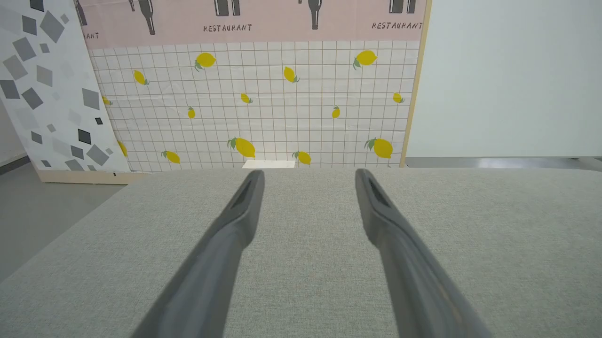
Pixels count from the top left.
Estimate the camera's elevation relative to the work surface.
approximately 21.9 centimeters

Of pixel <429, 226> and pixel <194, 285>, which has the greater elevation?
pixel <194, 285>

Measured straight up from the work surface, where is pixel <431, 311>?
approximately 16.1 centimeters

